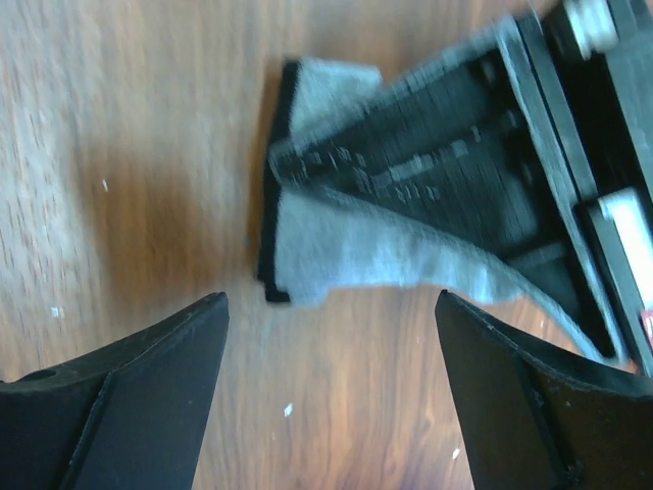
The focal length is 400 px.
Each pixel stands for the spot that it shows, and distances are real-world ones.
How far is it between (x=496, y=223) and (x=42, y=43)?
143 millimetres

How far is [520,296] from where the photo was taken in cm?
24.6

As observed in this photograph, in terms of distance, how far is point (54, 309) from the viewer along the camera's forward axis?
5.52 inches

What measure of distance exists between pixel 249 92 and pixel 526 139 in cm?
9.5

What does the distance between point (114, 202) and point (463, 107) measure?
0.117 meters

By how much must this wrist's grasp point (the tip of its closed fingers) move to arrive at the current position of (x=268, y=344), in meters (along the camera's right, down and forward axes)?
(-0.028, 0.024, 0.032)

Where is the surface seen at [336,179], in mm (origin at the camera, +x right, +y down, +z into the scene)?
(0, -23, 130)

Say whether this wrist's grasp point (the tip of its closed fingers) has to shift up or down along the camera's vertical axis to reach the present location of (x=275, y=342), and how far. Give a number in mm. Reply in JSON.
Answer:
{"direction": "down", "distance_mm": 24}

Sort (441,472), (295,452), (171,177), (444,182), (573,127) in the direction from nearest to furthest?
(573,127) → (444,182) → (171,177) → (295,452) → (441,472)

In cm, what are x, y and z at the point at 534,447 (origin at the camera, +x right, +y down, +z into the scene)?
(3.8, 3.8, 7.6)

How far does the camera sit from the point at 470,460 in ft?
0.367

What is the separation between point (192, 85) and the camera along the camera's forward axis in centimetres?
13.6

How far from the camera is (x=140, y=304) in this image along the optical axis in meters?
0.152

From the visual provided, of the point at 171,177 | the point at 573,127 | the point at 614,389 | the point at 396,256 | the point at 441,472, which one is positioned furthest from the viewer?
the point at 441,472

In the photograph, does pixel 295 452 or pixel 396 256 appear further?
pixel 295 452

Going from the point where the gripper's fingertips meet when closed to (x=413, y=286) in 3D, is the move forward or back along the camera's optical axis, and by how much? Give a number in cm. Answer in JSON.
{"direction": "forward", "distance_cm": 5.6}

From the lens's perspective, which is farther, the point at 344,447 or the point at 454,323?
the point at 344,447

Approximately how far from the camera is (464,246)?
0.399 ft

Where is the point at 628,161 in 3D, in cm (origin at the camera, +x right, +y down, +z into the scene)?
(6.9, -2.1, 9.4)

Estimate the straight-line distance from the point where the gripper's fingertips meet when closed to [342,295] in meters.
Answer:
0.041

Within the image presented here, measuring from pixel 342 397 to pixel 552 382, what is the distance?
0.154 metres

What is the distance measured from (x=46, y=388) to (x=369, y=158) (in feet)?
0.321

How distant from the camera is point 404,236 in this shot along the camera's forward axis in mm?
184

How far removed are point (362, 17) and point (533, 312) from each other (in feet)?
0.665

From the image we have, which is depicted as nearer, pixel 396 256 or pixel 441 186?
pixel 441 186

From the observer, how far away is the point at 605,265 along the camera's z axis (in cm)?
10.5

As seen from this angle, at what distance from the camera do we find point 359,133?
0.405ft
